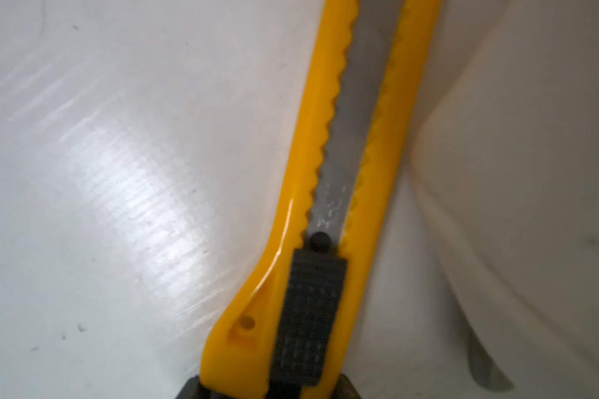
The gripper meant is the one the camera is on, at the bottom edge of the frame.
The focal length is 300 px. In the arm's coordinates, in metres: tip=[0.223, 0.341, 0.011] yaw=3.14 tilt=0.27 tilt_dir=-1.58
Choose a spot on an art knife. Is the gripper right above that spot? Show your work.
Art knife: pixel (244, 333)
Where the gripper would land: (262, 396)
Offset right in the image ≈ -0.005 m
Offset up in the image ≈ 0.024 m
Image right, in the arm's axes = (cos(yaw), sin(yaw)) = (cos(3.14), sin(3.14)) = (-1.000, 0.002)
Image up, in the arm's axes = (-sin(yaw), cos(yaw)) = (-0.002, -1.000)
Move = offset right × image right + offset up × image up = -0.005 × (-1.000, 0.002) + 0.024 × (-0.002, -1.000) = (0.005, -0.024) m
New position = tip + move = (0.223, 0.341) + (0.005, -0.024) = (0.228, 0.317) m
Length of the move = √(0.005² + (-0.024)²) = 0.025 m
Lined up (within 0.02 m)? 0.025 ≥ 0.02, so no
